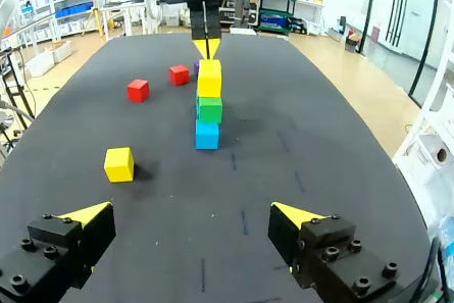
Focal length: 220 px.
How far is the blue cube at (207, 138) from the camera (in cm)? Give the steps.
True size ≈ 3.5 cm
Opposite edges: (207, 123), (207, 149)
Size in pixels = 149 − 123 = 26 px
Depth = focal length × true size / size in pixels = 220 × 3.5 / 26 = 29.6 cm
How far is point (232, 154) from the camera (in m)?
0.291
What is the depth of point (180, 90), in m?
0.419
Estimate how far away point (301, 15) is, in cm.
370.6
